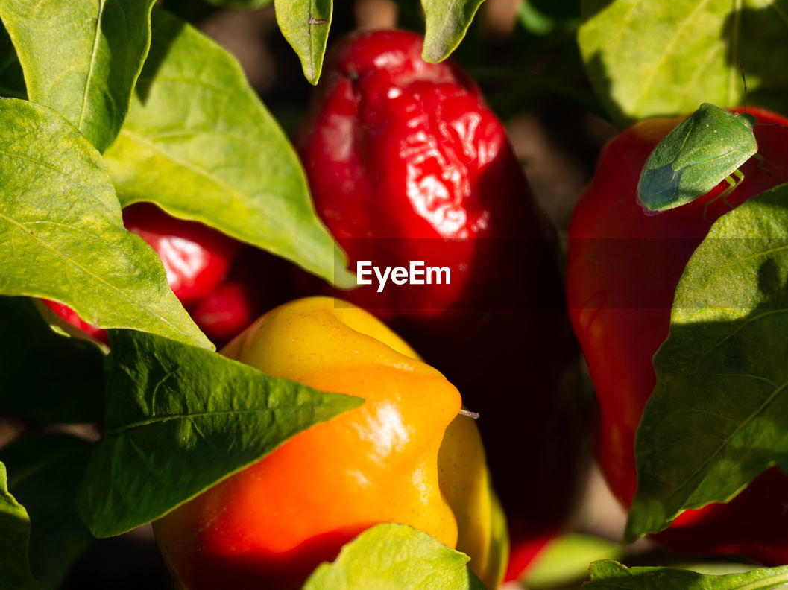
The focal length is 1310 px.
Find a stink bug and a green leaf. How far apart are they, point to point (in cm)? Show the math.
Stink bug: pixel (697, 158), depth ≈ 13.5 cm
Green leaf: pixel (183, 428), depth ≈ 12.6 cm
Offset in the image plane ≈ 5.7 cm
Depth offset = 13.5 − 12.6 = 0.9 cm
Distance = √(offset in the image plane² + depth offset²) = √(5.7² + 0.9²) = 5.8 cm
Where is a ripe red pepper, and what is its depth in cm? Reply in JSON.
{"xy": [489, 245], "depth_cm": 15.8}
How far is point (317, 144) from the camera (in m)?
0.157
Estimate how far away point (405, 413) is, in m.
0.135
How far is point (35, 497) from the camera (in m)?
0.153
